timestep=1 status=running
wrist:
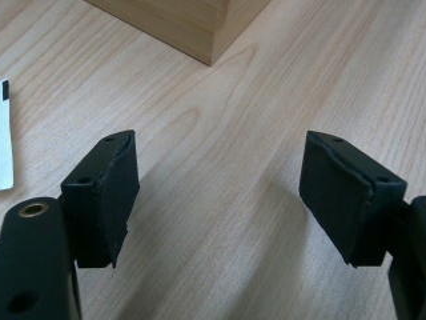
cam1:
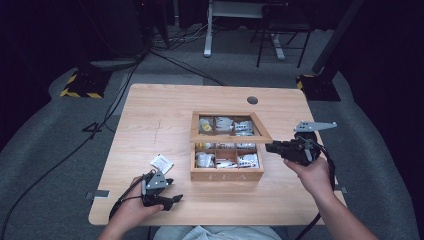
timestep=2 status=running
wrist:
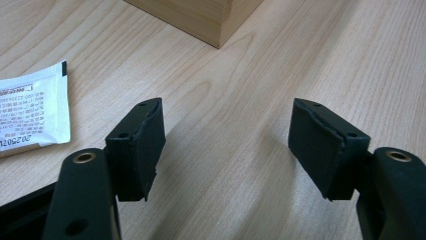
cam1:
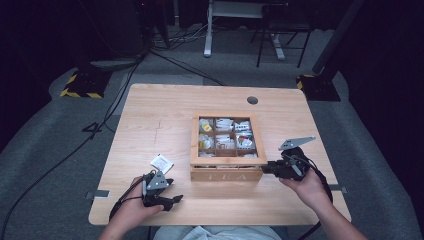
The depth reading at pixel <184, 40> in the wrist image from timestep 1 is 129 mm.
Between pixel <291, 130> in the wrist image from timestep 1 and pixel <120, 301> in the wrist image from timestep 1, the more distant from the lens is pixel <291, 130> in the wrist image from timestep 1.
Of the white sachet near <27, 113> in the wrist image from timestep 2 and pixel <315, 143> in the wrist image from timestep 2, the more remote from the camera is the white sachet near <27, 113> in the wrist image from timestep 2.
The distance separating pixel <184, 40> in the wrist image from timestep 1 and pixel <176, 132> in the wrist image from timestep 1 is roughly 45 mm.
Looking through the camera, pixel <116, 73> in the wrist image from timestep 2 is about 121 mm away.
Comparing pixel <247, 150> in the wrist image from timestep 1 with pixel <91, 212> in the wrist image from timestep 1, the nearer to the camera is pixel <91, 212> in the wrist image from timestep 1.
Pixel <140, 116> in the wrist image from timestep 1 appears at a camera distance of 118 mm.
